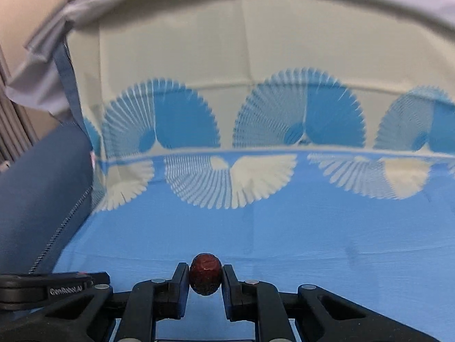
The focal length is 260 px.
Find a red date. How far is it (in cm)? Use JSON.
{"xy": [205, 278], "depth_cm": 13.4}
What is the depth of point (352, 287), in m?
0.268
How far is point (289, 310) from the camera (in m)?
0.089
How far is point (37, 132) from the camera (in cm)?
84.2
